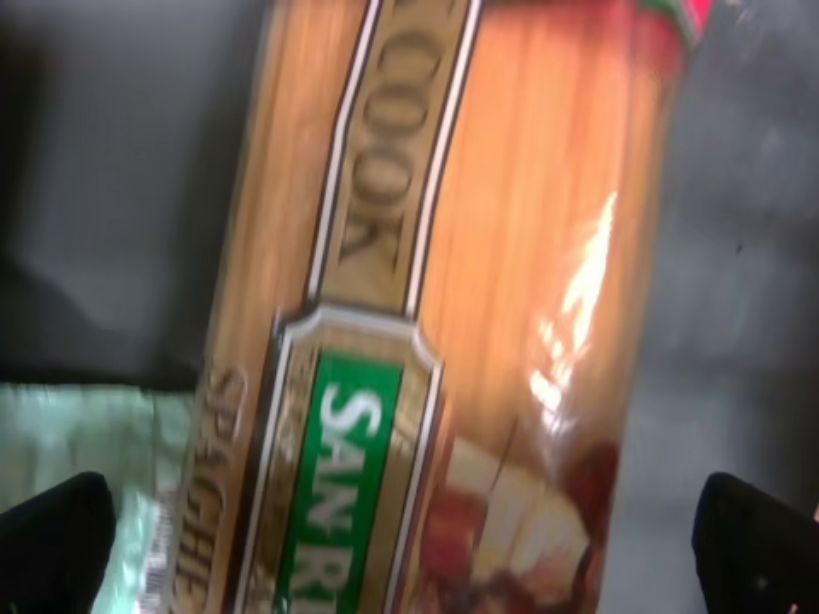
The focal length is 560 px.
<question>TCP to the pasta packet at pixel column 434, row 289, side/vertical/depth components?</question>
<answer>0.007 meters right, then 0.038 meters up, then 0.006 meters forward.</answer>
